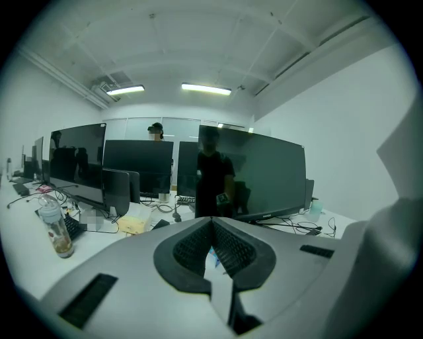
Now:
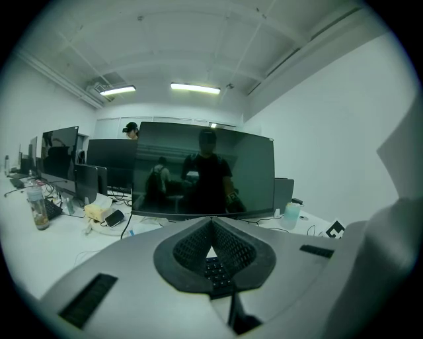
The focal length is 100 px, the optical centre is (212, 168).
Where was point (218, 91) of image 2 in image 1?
[229, 92]
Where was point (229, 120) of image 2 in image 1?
[238, 120]
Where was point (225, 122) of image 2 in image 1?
[234, 122]
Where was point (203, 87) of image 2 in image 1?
[214, 88]
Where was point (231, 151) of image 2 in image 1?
[280, 158]
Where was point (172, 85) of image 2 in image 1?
[183, 86]
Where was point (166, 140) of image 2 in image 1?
[230, 146]
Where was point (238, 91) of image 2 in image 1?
[247, 92]
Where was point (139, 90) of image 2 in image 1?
[148, 90]
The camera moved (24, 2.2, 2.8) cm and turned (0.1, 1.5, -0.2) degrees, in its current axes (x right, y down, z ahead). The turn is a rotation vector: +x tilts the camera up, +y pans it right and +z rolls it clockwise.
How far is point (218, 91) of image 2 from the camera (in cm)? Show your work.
Match in image 1: (229, 92)
Lens distortion: too large to triangulate
Depth ≈ 229.1 cm
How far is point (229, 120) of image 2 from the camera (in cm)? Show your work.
Match in image 1: (238, 120)
Lens distortion: small
With the camera's turn undone = (238, 120) rotated by (-0.1, -1.5, 0.2) degrees = (235, 121)
Disparity in x = 235 - 229 = 6 px, too small to triangulate
Depth ≈ 333.0 cm
